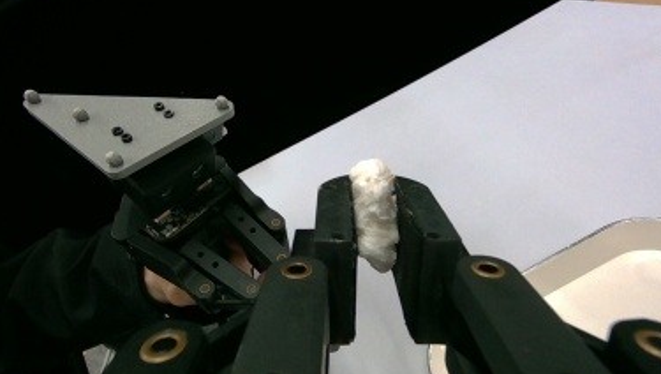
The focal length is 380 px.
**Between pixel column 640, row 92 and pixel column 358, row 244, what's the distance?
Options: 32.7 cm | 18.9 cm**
32.7 cm

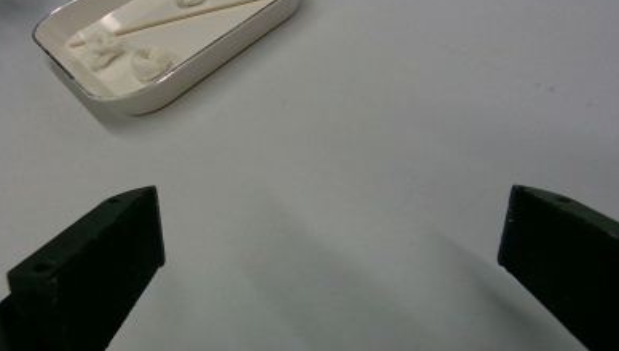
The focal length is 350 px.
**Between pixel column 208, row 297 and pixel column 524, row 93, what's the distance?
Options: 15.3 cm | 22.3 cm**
15.3 cm

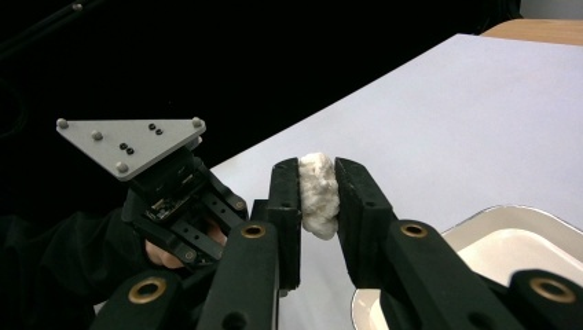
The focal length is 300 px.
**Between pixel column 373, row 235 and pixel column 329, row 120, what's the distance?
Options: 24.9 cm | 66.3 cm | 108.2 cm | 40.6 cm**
40.6 cm

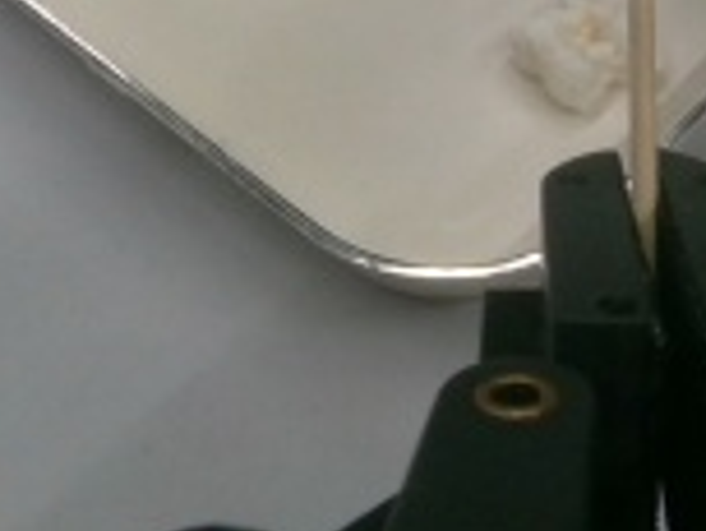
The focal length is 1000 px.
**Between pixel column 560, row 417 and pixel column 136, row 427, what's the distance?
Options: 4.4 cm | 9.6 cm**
9.6 cm

